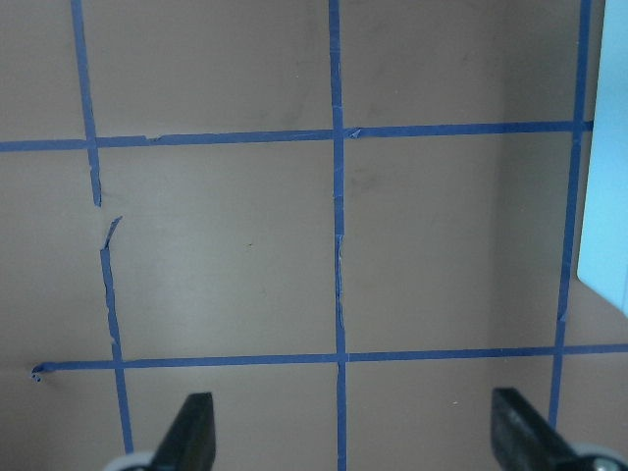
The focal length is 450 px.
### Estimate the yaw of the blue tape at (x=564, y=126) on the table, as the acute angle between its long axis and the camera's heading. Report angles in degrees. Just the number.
87

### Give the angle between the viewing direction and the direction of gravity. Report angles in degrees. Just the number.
13

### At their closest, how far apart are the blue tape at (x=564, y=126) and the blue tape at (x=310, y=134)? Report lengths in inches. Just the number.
0.5

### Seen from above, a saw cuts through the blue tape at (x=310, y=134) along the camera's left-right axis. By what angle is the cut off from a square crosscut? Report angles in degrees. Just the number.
87

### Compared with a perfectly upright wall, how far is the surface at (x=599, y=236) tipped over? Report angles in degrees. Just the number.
3

